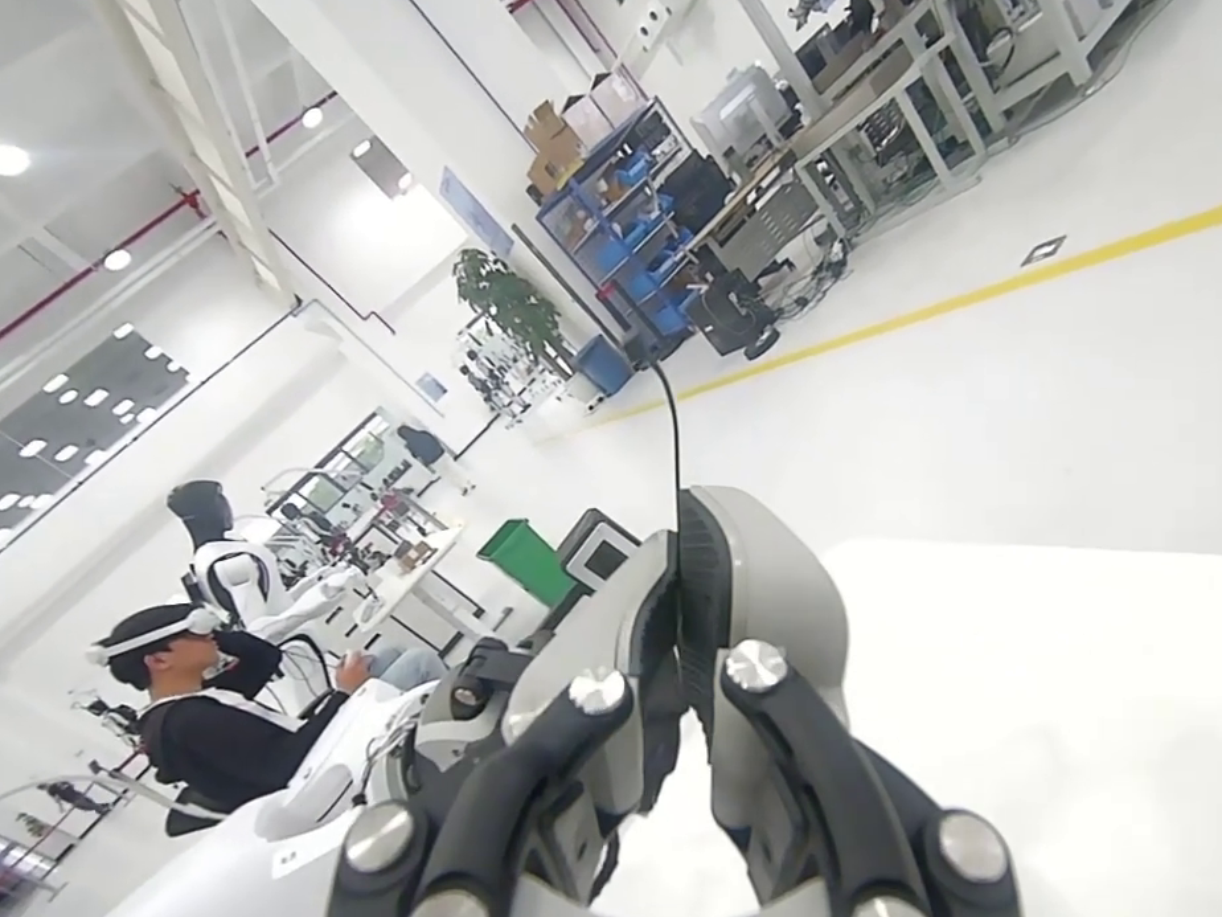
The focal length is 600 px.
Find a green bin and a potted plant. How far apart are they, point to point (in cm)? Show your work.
Green bin: at (515, 548), depth ~ 258.5 cm
Potted plant: at (486, 281), depth ~ 529.4 cm
Offset across the image ~ 250.8 cm
Depth offset = 529.4 - 258.5 = 270.9 cm
Straight-line distance = sqrt(offset across the image**2 + depth offset**2) = sqrt(250.8**2 + 270.9**2) = 369.2 cm
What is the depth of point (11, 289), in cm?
470.1
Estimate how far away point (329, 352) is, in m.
6.062
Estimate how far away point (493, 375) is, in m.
5.952
